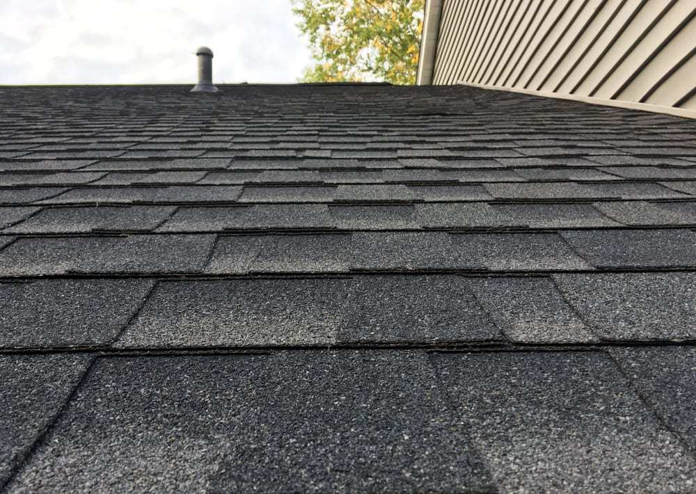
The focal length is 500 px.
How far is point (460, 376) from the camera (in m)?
0.466
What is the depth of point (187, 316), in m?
0.560
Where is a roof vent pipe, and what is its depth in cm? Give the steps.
Location: (204, 71)
Endpoints: (204, 46), (204, 92)
Apparent size = 92 − 46 = 46 px
Real size ≈ 30.0 cm
Distance from the camera = focal length × real size ÷ apparent size = 500 × 30.0 ÷ 46 = 326.1 cm
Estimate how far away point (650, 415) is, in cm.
42.2
